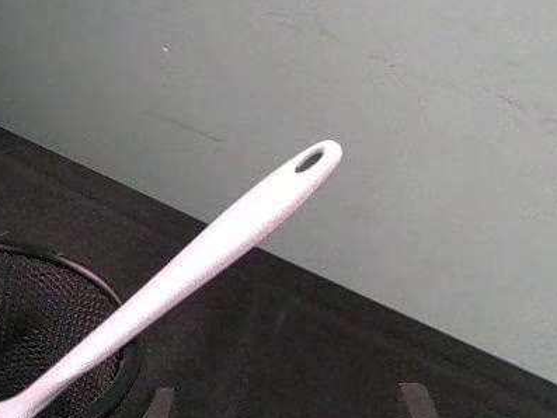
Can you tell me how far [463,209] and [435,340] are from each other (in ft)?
1.085

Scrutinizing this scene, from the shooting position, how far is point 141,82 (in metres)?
0.752

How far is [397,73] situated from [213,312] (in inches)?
16.59

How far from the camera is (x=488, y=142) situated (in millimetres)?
670

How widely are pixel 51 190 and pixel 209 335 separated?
0.559ft

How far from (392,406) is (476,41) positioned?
0.447 metres

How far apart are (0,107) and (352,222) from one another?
56.1cm

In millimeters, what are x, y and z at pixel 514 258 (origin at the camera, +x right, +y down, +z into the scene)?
(299, 63, 719)

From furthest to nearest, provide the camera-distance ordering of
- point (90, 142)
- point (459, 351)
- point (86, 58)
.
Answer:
point (90, 142) → point (86, 58) → point (459, 351)

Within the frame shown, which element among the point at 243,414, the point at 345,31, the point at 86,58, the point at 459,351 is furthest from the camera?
the point at 86,58

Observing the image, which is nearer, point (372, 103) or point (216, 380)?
point (216, 380)

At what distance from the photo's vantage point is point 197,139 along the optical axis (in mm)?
763

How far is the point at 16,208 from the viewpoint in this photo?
379mm

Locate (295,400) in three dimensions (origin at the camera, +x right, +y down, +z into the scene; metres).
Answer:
(0.010, 0.113, 0.327)

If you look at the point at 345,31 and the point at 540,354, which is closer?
the point at 345,31

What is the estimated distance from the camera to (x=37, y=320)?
20.6 cm

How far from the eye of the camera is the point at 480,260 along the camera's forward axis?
0.731 m

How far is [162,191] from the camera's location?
811mm

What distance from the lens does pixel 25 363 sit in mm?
212

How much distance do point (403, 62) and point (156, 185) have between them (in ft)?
1.269

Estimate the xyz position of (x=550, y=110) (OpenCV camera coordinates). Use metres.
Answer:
(0.309, -0.113, 0.640)

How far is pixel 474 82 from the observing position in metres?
0.648

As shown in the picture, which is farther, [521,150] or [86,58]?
[86,58]
